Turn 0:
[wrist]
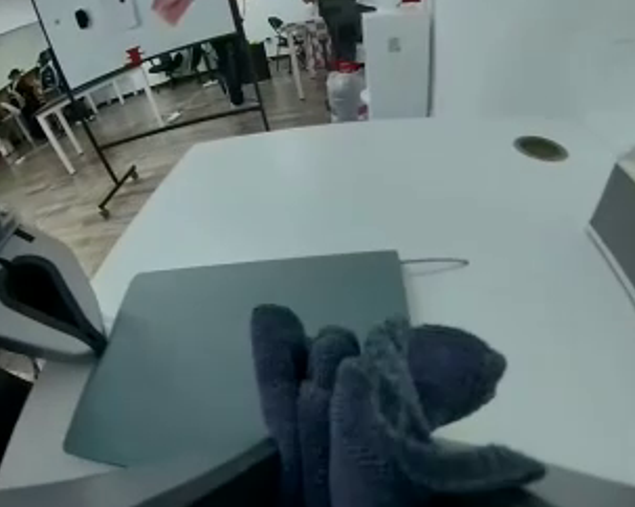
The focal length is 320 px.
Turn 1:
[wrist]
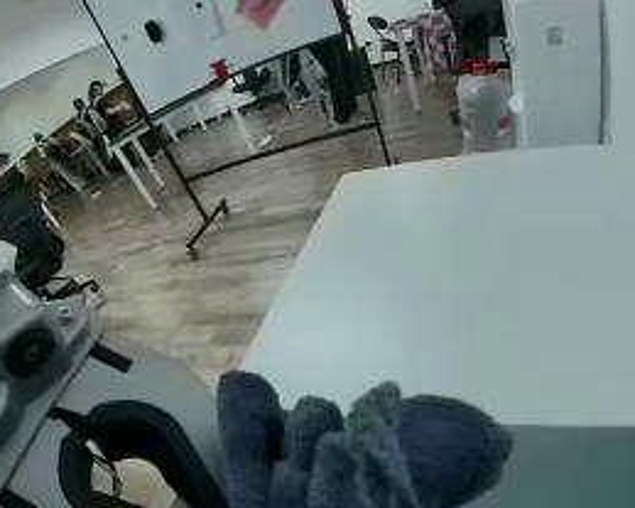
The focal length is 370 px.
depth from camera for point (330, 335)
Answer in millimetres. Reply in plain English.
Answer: Roughly 224 mm.
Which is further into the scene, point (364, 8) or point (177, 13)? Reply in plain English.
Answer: I'd go with point (364, 8).
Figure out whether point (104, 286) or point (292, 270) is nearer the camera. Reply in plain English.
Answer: The closer one is point (292, 270).
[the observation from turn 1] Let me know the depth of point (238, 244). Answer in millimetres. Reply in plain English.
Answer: Roughly 2124 mm.
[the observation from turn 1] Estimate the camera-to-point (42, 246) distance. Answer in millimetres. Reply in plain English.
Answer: It's about 2206 mm away.
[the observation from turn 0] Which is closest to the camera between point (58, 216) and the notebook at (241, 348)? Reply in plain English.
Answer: The notebook at (241, 348) is closer.
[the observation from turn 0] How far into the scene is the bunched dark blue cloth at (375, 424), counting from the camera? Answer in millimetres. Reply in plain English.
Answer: Close to 74 mm.
